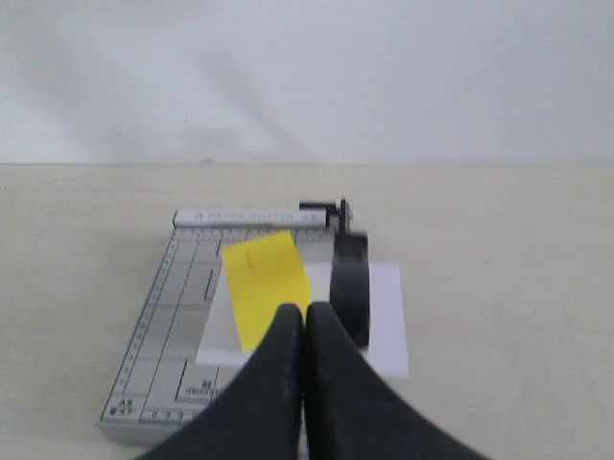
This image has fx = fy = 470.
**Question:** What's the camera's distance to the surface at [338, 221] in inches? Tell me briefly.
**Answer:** That's 19.1 inches.

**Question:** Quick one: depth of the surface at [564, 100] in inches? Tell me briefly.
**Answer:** Roughly 20.7 inches from the viewpoint.

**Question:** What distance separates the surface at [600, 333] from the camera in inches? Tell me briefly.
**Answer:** I'd estimate 16.4 inches.

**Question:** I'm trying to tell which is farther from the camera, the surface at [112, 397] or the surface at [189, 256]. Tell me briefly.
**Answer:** The surface at [189, 256] lies farther out.

